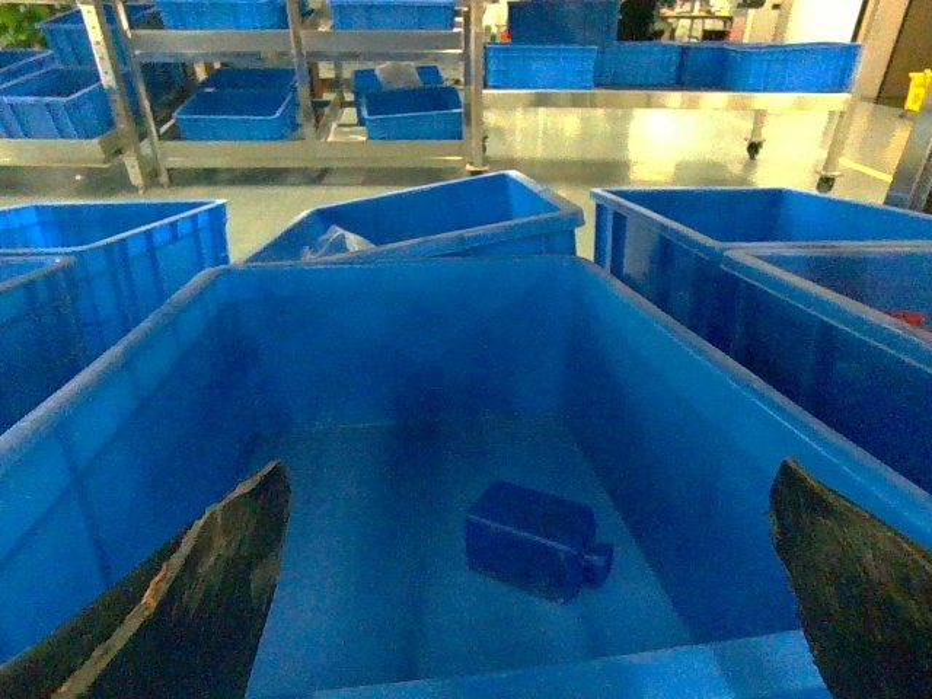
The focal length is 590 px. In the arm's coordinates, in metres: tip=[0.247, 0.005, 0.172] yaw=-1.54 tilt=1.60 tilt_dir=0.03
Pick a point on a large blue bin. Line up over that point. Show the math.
Large blue bin: at (176, 379)
Spot straight below the gripper: below the picture
Offset right in the picture ~ -0.199 m
Offset up in the picture ~ 0.246 m
Picture right, in the arm's axes = (cos(yaw), sin(yaw)) = (cos(-1.54), sin(-1.54)) = (0.031, -1.000)
Picture up, in the arm's axes = (-sin(yaw), cos(yaw)) = (1.000, 0.031)
Move = offset right * picture right + offset up * picture up = -0.199 * (0.031, -1.000) + 0.246 * (1.000, 0.031) = (0.240, 0.207) m
Goal = tip + move = (0.247, 0.005) + (0.240, 0.207) = (0.487, 0.212) m
Distance to move = sqrt(0.240**2 + 0.207**2) = 0.317 m
Lined up to begin with (within 0.02 m)? 0.317 >= 0.02, so no
